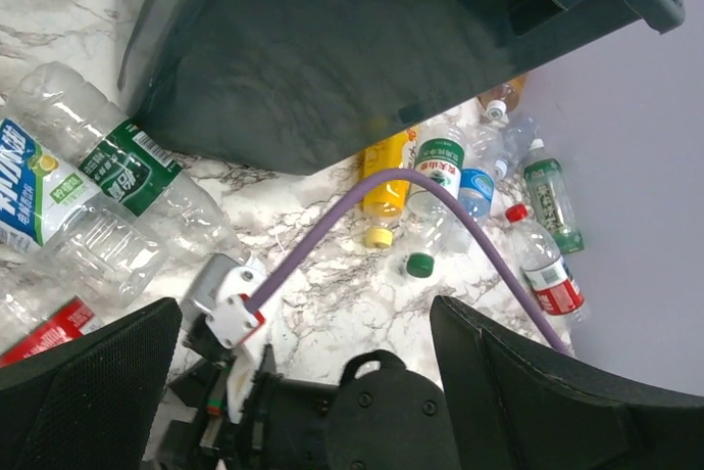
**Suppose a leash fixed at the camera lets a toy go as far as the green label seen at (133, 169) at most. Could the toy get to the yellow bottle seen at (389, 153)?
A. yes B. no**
B. no

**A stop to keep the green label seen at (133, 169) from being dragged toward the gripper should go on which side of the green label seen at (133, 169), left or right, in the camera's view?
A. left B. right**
B. right

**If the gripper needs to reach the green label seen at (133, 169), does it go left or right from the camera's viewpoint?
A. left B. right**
A. left

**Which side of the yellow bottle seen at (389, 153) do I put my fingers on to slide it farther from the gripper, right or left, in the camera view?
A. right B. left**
B. left

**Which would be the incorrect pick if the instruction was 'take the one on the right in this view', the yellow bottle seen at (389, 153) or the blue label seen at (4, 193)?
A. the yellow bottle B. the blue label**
B. the blue label

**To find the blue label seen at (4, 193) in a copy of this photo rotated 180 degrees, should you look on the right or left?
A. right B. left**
A. right

